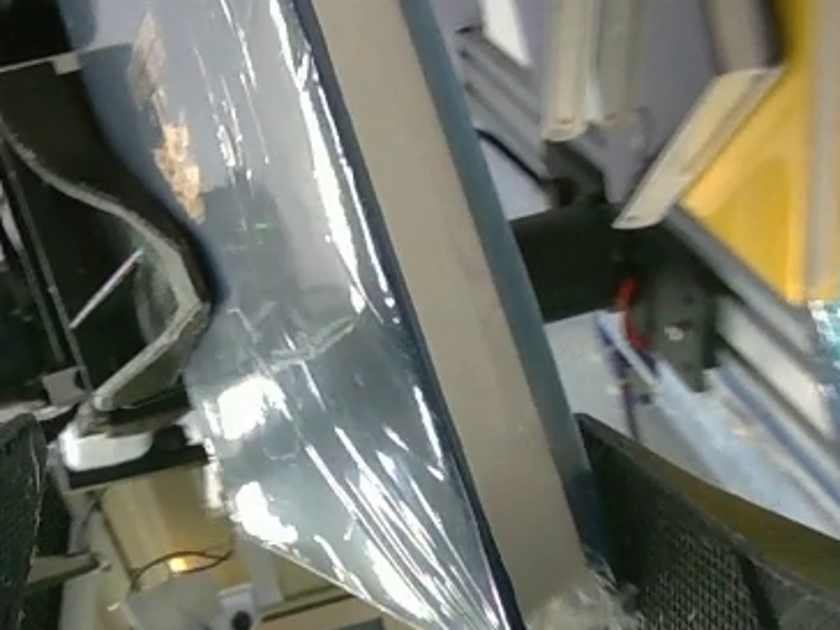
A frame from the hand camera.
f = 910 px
Does dragging the yellow book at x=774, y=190 leftward take it away from the middle of the image?
[A] no [B] yes
A
If I crop the image to keep only what lies right of the gripper, will the yellow book still be in the crop?
[A] yes [B] no
A
